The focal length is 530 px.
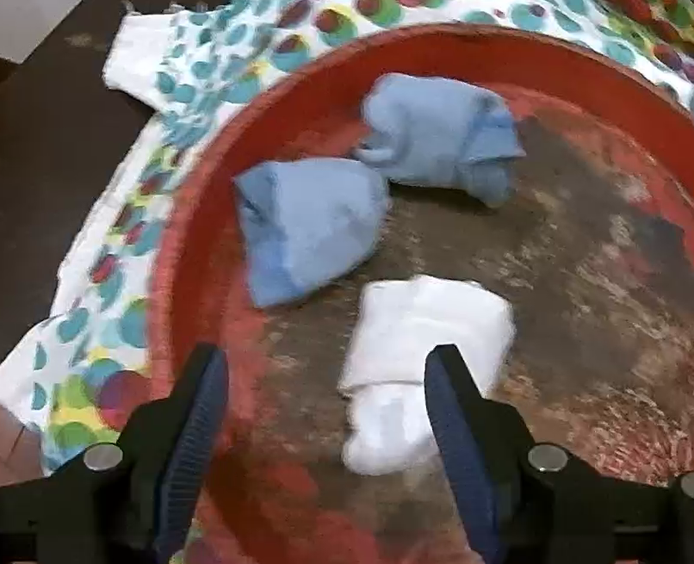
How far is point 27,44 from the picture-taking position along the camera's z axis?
856 mm

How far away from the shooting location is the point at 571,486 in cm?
7.3

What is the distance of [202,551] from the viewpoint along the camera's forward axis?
204 mm

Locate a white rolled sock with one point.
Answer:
(420,361)

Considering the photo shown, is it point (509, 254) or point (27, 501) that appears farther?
point (509, 254)

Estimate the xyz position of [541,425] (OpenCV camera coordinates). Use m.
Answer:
(0.090, 0.069, 0.229)

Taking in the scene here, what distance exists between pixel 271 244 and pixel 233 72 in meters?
0.202

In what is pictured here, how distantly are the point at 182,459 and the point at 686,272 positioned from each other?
0.938 feet

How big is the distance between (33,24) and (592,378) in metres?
1.040

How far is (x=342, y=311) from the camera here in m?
0.247

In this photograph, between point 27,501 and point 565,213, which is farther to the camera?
point 565,213

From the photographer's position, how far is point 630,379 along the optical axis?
0.781ft

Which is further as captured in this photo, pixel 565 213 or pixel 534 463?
pixel 565 213

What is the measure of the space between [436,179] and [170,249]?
0.417 feet

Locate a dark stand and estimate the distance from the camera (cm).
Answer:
(24,171), 43.7 cm

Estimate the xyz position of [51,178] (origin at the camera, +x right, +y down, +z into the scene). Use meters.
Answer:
(-0.279, -0.091, 0.435)

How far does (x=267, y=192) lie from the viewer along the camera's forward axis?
0.237 meters

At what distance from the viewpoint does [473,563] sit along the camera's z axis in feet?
0.675

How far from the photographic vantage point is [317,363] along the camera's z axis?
23.7 cm
